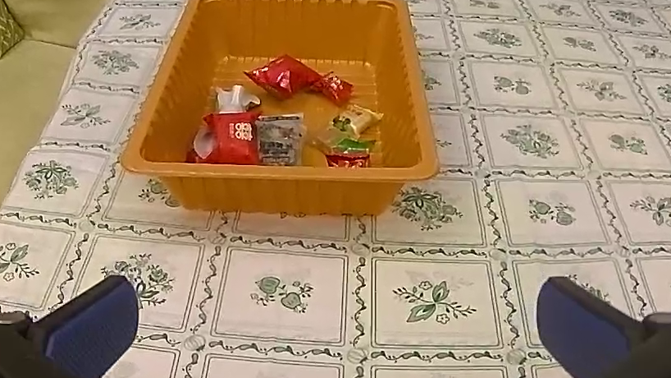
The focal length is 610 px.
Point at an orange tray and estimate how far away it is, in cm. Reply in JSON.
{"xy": [362, 37], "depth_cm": 61.1}
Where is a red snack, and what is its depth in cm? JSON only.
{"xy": [284, 74], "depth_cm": 54.8}
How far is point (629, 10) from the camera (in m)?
0.753
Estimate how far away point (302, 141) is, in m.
0.495
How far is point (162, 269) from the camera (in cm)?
40.6
